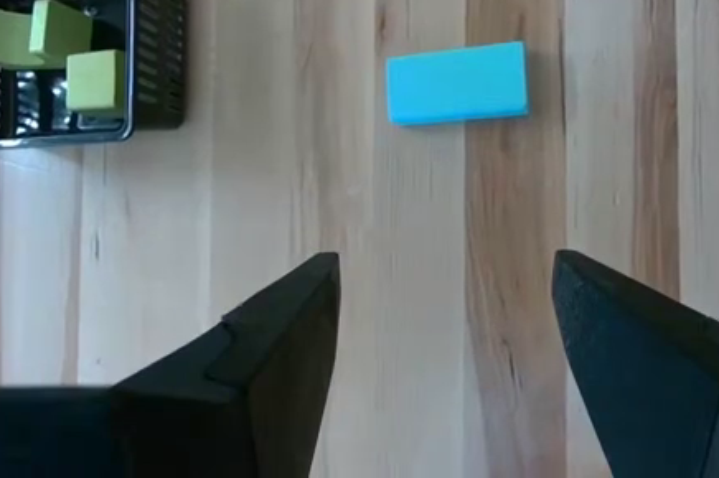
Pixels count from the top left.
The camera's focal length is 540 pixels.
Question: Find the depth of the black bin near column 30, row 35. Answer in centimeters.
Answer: 30.0 cm.

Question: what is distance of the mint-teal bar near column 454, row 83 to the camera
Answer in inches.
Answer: 9.0 in.

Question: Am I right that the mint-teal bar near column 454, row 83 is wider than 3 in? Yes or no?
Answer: No.

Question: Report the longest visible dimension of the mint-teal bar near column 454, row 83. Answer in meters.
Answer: 0.061 m.

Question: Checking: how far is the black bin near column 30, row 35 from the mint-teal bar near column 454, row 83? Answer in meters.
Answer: 0.247 m.

